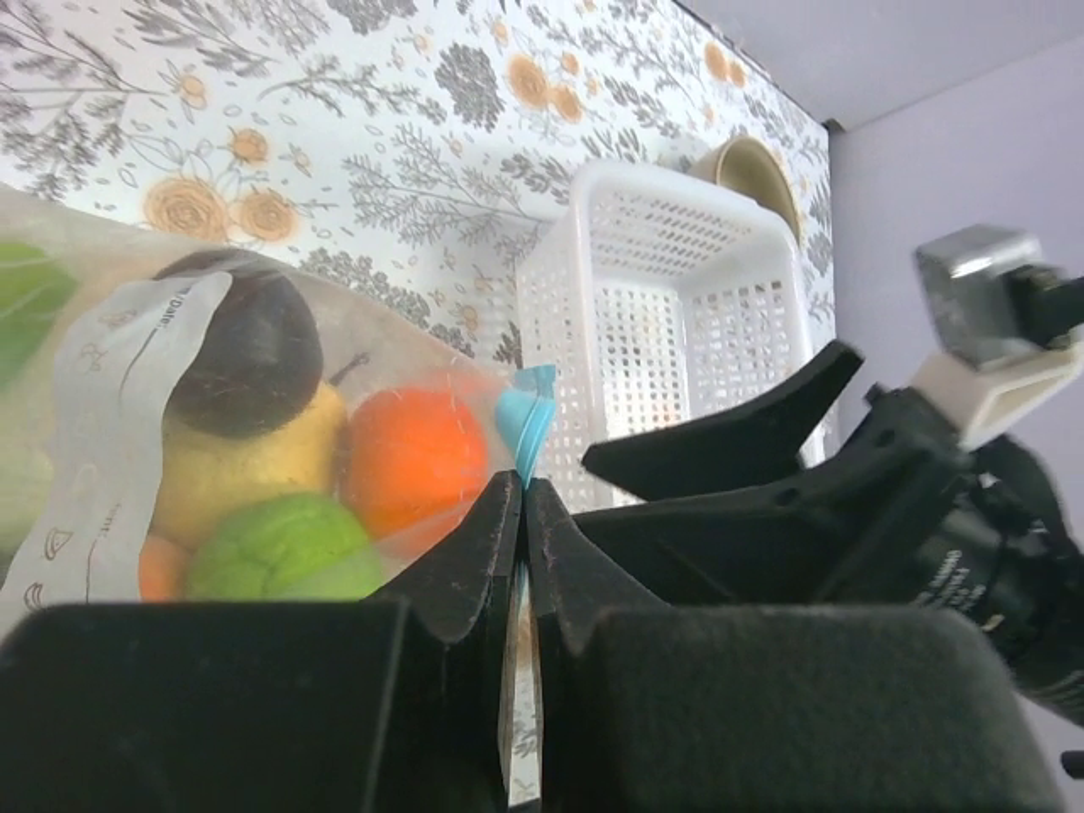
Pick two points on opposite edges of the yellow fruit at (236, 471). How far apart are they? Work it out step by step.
Actual size: about 6.3 cm
Opposite edges: (160, 490), (337, 447)
Apparent size = sqrt((337 - 160)^2 + (490 - 447)^2) = 182 px
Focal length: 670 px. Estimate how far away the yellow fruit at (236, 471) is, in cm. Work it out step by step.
Depth = focal length * actual size / apparent size = 670 * 6.3 / 182 = 23.2 cm
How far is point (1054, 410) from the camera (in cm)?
68.2
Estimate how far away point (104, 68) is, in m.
0.32
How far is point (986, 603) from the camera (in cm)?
21.3
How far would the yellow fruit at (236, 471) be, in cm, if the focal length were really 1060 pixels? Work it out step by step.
Depth = focal length * actual size / apparent size = 1060 * 6.3 / 182 = 36.7 cm
